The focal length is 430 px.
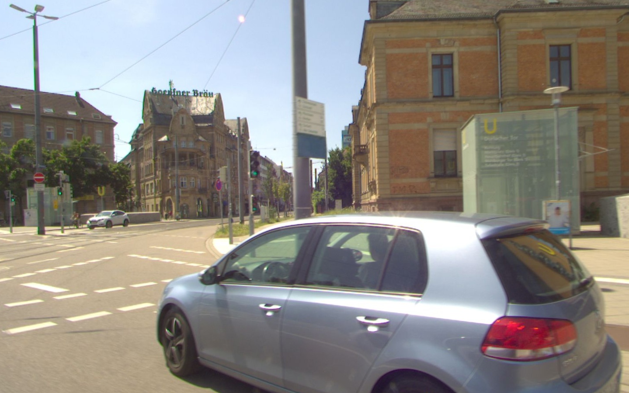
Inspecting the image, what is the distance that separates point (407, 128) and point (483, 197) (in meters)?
9.67

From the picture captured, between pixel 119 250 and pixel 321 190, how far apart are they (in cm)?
5836

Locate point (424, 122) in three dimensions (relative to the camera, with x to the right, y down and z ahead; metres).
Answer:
(6.13, -3.94, 23.69)

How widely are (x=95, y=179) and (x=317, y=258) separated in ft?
225

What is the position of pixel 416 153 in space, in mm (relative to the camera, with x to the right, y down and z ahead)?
(5677, -2290, 23659)

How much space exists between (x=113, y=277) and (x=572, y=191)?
14.2m

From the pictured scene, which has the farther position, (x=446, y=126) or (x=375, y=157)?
(x=375, y=157)

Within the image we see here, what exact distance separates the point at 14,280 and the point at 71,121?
68.4 metres

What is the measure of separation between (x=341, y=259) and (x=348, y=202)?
6560cm

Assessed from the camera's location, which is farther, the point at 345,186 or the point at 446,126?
the point at 345,186

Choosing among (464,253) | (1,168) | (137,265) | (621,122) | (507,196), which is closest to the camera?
(464,253)

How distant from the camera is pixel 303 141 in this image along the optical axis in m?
9.36

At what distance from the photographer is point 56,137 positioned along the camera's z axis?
6738 centimetres

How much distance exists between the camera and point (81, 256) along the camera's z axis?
46.2 feet

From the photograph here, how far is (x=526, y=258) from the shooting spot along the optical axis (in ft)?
6.95

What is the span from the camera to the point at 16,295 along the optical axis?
7900 millimetres

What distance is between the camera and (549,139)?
14.4 metres

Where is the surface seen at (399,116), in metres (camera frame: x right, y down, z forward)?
(4.77, -4.27, 23.77)

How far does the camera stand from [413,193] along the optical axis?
2363 centimetres

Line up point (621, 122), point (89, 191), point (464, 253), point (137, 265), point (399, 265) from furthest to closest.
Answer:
1. point (89, 191)
2. point (621, 122)
3. point (137, 265)
4. point (399, 265)
5. point (464, 253)

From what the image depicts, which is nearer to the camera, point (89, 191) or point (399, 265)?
point (399, 265)

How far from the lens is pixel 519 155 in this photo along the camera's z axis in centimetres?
1462

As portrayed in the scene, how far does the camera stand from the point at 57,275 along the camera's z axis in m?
10.1
